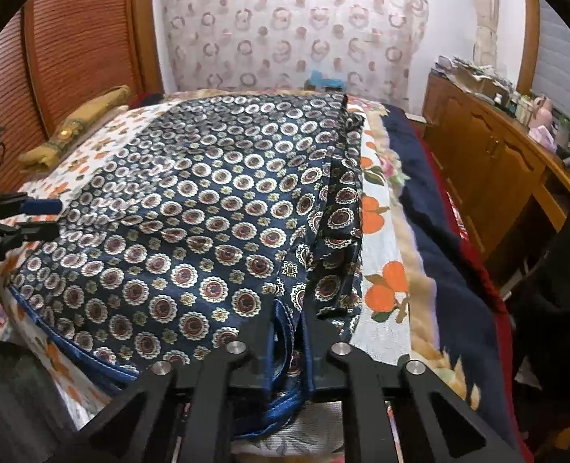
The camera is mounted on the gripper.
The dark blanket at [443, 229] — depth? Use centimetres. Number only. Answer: 50.5
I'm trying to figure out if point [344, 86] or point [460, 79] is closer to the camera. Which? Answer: point [460, 79]
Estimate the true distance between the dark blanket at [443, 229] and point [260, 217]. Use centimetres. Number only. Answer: 52.7
